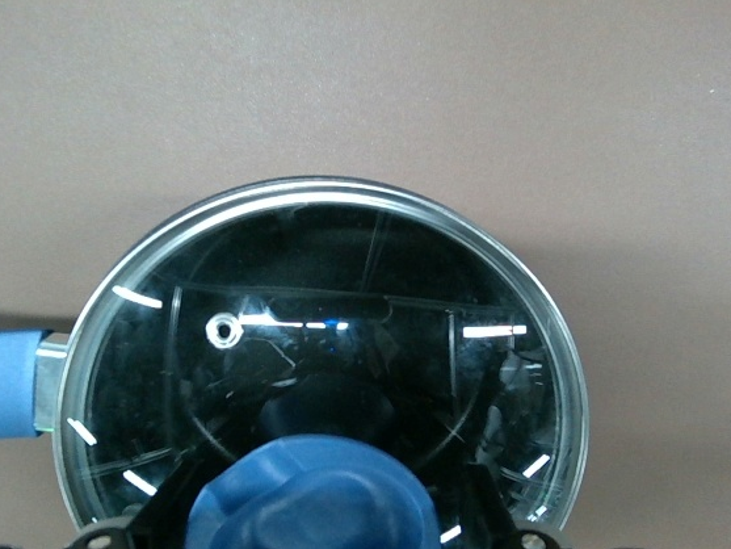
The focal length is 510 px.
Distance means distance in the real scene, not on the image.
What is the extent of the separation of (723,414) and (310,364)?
0.24 metres

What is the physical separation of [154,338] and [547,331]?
0.13m

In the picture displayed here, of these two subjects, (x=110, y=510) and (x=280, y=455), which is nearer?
(x=280, y=455)

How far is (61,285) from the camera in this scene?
0.787 ft

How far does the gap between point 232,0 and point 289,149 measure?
65mm

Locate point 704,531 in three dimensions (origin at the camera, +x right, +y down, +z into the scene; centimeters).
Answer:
(19.2, 14.6, 28.3)

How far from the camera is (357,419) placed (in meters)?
0.17

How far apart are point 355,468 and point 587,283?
174 mm

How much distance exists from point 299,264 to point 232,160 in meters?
0.09

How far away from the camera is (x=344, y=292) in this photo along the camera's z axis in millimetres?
174

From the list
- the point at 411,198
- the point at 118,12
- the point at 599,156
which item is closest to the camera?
the point at 411,198

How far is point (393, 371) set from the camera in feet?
0.58

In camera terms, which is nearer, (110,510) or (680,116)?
(110,510)

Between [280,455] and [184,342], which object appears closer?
[280,455]

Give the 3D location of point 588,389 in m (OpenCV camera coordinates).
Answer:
(0.116, 0.060, 0.262)

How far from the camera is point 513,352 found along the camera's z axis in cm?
17.2

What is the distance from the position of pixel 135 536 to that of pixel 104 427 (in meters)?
0.07

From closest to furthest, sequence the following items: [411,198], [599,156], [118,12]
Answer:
[411,198] → [118,12] → [599,156]

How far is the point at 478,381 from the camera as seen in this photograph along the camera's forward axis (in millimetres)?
176

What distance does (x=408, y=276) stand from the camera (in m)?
0.17

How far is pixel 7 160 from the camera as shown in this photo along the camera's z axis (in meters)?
0.23

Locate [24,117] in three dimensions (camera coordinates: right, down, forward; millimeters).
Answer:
(-150, -69, 224)

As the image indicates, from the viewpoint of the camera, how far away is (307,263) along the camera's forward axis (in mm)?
172
